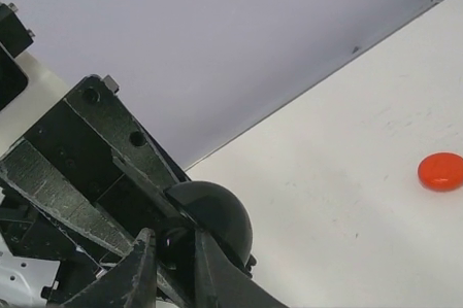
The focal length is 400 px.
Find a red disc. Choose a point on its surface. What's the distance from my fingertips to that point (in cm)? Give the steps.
Where the fingertips would meet: pixel (177, 239), depth ≈ 14.9 cm
Red disc: pixel (443, 172), depth ≈ 44.4 cm
Forward = object depth - fingertip depth = 44.4 - 14.9 = 29.5 cm
Right of the fingertips ≈ 29.5 cm
Down from the fingertips ≈ -3.9 cm
Total distance = √(forward² + right² + down²) = √(29.5² + 29.5² + (-3.9)²) = 41.9 cm
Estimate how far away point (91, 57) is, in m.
0.639
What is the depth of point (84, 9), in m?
0.595
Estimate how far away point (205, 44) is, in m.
0.679
